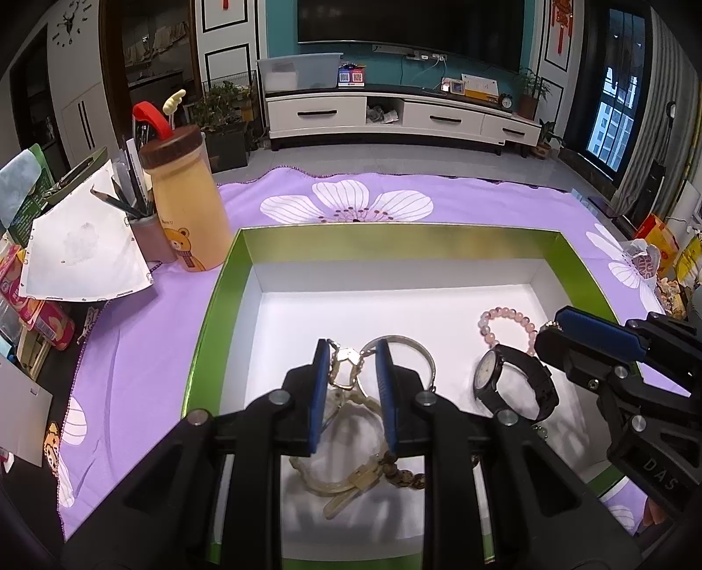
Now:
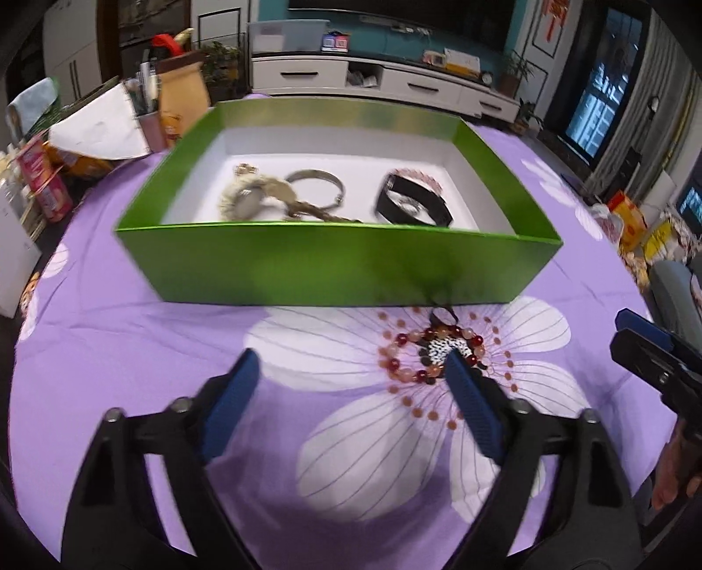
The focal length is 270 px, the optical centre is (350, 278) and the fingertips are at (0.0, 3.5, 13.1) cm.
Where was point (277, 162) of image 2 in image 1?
[334, 311]
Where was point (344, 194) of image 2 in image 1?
[435, 375]
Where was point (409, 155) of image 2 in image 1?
[493, 280]
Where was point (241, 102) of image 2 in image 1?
[274, 229]
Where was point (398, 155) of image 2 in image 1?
[480, 282]
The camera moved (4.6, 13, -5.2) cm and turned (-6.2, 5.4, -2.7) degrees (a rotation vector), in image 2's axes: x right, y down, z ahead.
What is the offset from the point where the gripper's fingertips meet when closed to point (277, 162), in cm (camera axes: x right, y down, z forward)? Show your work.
In image 1: (334, 311)
Lens distortion: too large to triangulate
Estimated depth ≈ 27.2 cm
Right of the camera ≈ -8.1 cm
Down from the camera ≈ -12.8 cm
Offset = (right, down, depth) - fingertips = (-8.1, -12.8, 27.2) - (0.0, 3.5, 13.1) = (-8.1, -16.3, 14.1) cm
Would the fingertips close on that exact spot? no
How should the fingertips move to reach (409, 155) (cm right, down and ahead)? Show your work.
In image 1: (493, 280)
Lens distortion: too large to triangulate
Estimated depth ≈ 29.7 cm
Right of the camera ≈ 7.1 cm
Down from the camera ≈ -14.8 cm
Offset = (right, down, depth) - fingertips = (7.1, -14.8, 29.7) - (0.0, 3.5, 13.1) = (7.1, -18.3, 16.6) cm
Would the fingertips close on that exact spot? no
